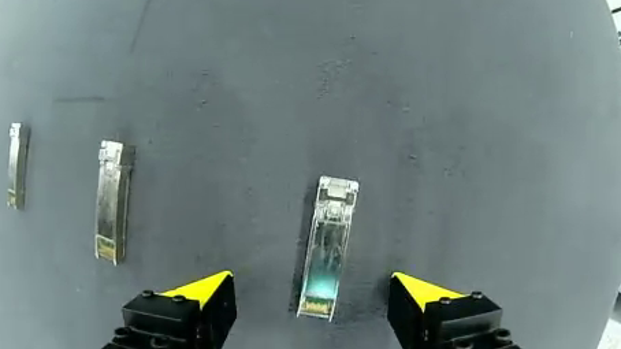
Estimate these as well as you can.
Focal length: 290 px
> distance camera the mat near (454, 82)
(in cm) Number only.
11.5
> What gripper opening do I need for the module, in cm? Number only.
1.6
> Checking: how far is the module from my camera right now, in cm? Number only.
11.1
